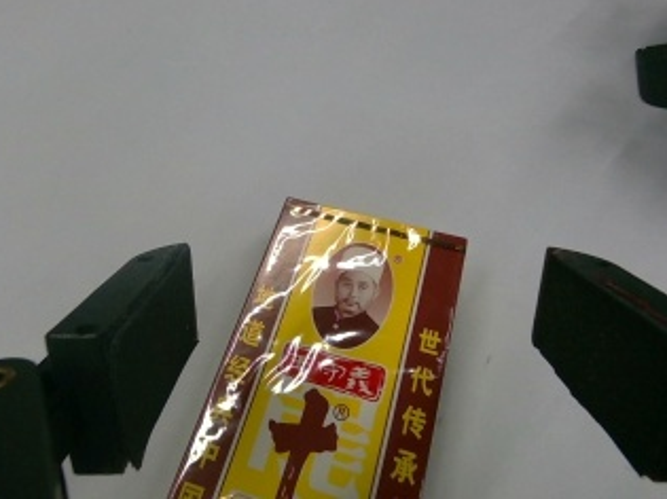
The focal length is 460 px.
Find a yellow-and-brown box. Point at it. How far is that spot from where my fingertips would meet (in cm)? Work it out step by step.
Where the fingertips would meet: at (359, 276), depth: about 11.4 cm
Yellow-and-brown box: at (314, 428), depth: about 11.6 cm
Forward = object depth - fingertip depth = 11.6 - 11.4 = 0.2 cm
Right of the fingertips: about -1.1 cm
Down from the fingertips: about 3.9 cm
Total distance = sqrt(forward^2 + right^2 + down^2) = sqrt(0.2^2 + (-1.1)^2 + 3.9^2) = 4.1 cm
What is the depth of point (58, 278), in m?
0.165
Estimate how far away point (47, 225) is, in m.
0.176
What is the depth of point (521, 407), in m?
0.140
